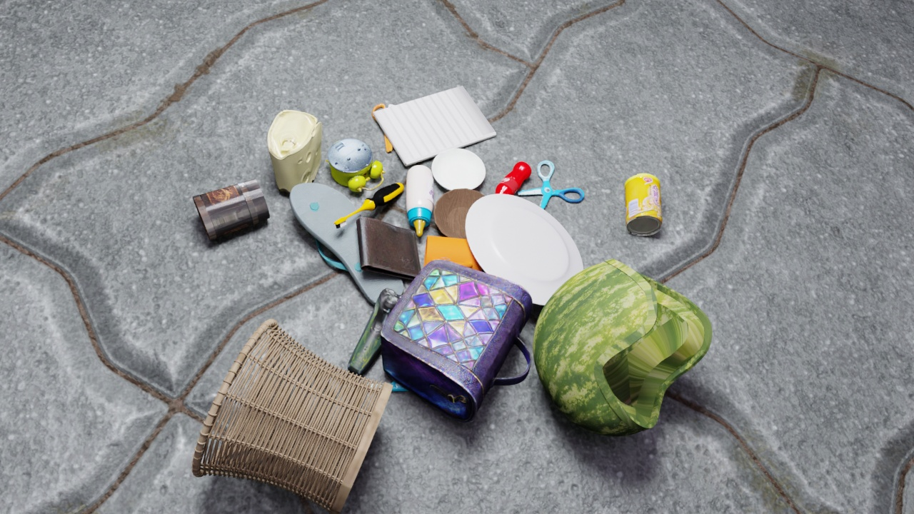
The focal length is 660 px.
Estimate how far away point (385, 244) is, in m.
1.119
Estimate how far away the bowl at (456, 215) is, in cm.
121.0
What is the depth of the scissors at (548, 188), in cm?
128.2
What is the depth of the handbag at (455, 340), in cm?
102.5
